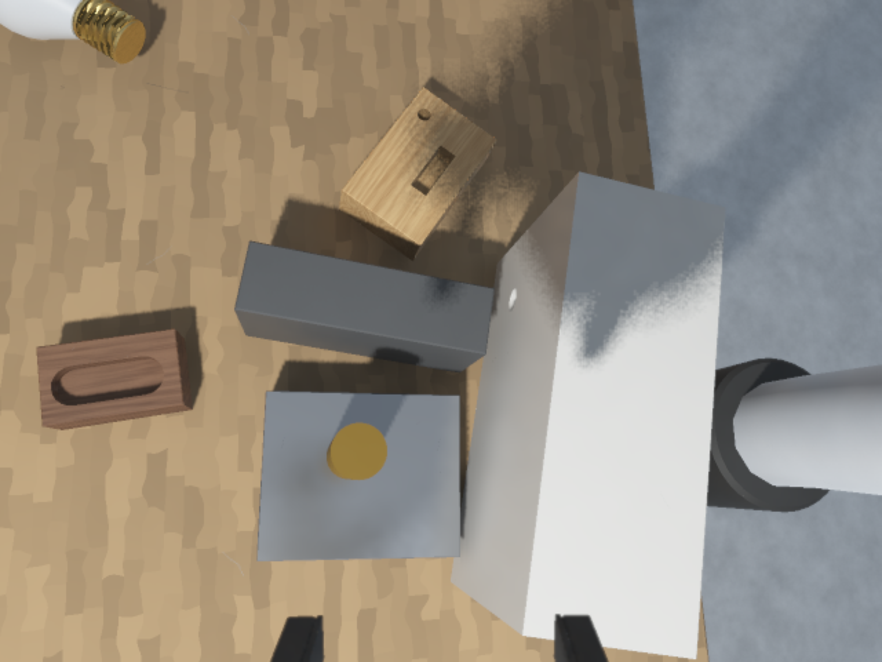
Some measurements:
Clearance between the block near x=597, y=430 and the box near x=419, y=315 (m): 0.013
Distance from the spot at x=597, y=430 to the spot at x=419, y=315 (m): 0.107
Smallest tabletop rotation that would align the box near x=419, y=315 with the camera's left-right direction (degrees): 8
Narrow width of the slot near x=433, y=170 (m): 0.011
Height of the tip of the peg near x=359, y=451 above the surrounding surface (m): 0.067
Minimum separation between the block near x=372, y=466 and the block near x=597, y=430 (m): 0.004
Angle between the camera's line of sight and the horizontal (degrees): 74
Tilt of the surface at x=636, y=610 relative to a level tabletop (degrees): 0
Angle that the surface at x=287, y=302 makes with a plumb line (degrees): 90
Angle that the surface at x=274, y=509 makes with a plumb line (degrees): 90
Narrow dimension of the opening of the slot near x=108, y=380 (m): 0.019
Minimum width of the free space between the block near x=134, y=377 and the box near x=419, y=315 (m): 0.032
